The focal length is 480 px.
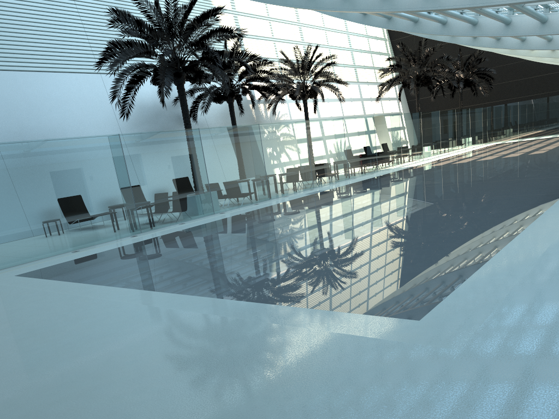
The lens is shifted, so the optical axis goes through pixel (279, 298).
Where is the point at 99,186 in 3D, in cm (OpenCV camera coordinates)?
(-459, -285, 1216)

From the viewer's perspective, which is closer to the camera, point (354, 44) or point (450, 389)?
point (450, 389)

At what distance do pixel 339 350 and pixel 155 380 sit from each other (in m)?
1.51

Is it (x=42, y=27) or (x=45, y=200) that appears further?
(x=42, y=27)

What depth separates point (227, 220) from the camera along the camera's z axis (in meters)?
13.6

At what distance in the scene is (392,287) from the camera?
17.8 ft

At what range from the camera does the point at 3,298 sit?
7613 millimetres

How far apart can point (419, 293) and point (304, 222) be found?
21.0 ft

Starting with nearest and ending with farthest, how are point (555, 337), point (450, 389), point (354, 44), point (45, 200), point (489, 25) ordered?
1. point (450, 389)
2. point (555, 337)
3. point (45, 200)
4. point (489, 25)
5. point (354, 44)

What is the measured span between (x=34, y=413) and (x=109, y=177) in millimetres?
9986

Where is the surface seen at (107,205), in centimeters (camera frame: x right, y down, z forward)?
(-446, -241, 1237)

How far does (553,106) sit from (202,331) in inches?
1479

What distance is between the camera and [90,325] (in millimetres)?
5508

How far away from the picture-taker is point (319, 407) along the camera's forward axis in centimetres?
308

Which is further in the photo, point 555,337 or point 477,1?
point 477,1

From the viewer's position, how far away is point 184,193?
562 inches

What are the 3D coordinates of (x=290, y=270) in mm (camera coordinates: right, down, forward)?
(154, -392, 6874)

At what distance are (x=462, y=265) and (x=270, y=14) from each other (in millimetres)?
28055

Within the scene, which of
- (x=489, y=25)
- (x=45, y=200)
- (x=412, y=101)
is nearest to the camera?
(x=45, y=200)

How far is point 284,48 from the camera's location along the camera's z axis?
1139 inches

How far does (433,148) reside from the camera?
28684 millimetres

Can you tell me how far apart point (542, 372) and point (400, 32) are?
4343cm

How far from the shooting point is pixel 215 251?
9231 millimetres
